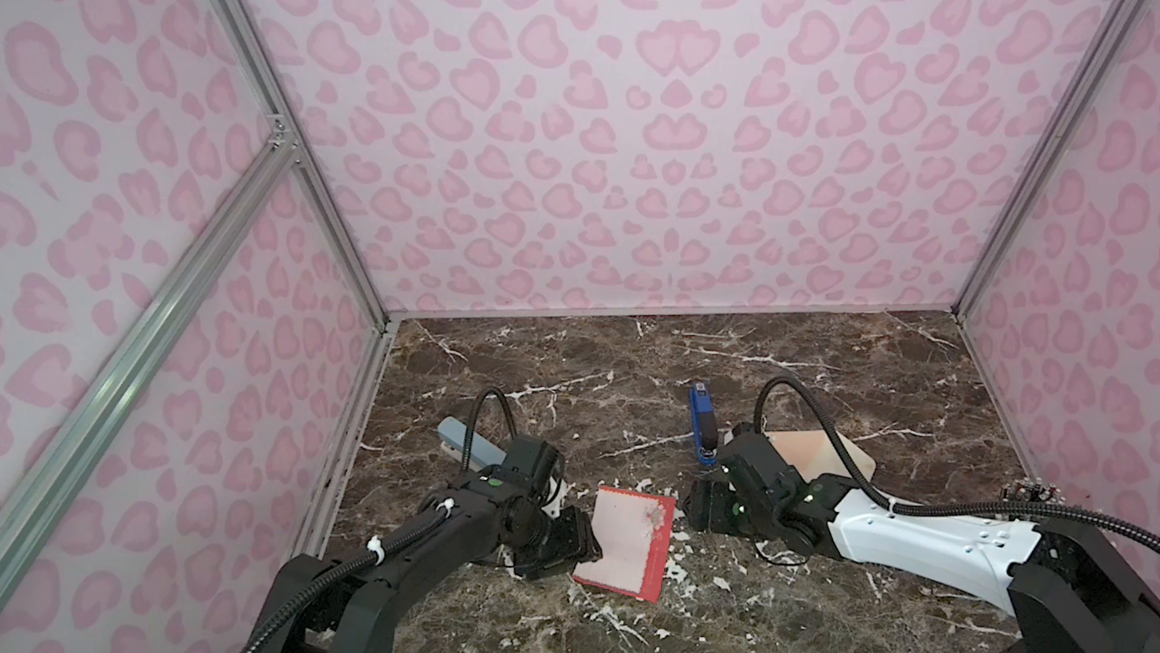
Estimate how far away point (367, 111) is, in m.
0.953
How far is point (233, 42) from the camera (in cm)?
83.5
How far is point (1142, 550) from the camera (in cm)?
84.8
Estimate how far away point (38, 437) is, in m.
0.578
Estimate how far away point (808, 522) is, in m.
0.629
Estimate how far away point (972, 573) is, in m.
0.497
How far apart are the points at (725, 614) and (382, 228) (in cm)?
87.4
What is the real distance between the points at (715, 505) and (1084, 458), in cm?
62.3
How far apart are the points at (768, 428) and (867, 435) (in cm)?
16.9
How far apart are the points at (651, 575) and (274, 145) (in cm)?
84.8
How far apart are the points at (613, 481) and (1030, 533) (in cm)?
61.6
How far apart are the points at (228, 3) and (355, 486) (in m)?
0.699
